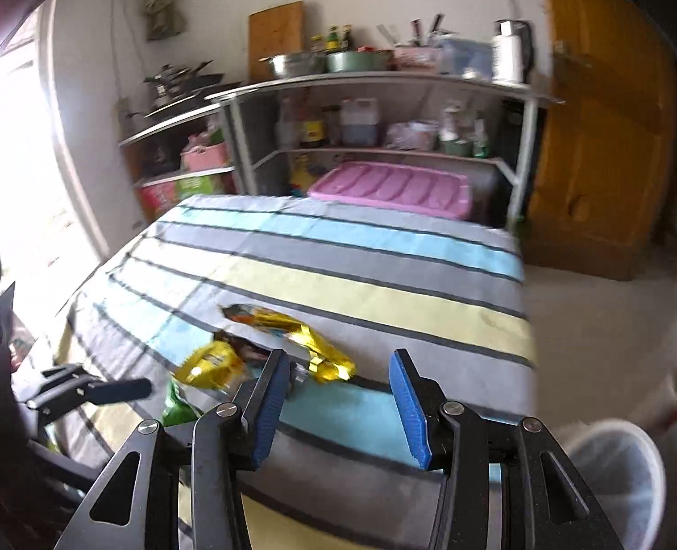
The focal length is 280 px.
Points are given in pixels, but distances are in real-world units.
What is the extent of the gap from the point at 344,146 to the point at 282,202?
84.1 cm

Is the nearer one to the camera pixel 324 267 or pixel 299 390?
pixel 299 390

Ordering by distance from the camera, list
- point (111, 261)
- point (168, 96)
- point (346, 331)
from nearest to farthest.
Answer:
point (346, 331) → point (111, 261) → point (168, 96)

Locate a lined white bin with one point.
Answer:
[610, 470]

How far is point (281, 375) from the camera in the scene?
0.102m

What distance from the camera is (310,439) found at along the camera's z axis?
15.3cm

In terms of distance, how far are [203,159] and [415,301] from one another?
105.1cm

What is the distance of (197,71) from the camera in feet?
2.882

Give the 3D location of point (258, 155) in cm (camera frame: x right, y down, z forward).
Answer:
(-33.0, -49.9, 103.2)

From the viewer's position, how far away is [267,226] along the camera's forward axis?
36.5 cm

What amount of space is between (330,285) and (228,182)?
3.323ft

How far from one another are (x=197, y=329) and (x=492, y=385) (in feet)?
0.843

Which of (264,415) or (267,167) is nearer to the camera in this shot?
(264,415)

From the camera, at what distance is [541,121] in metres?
0.702

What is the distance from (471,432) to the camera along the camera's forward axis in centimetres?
6.1

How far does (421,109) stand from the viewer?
41.31 inches

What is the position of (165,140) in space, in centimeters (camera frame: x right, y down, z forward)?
(-84.0, -67.0, 103.2)

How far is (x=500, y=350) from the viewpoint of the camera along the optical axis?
0.188 metres
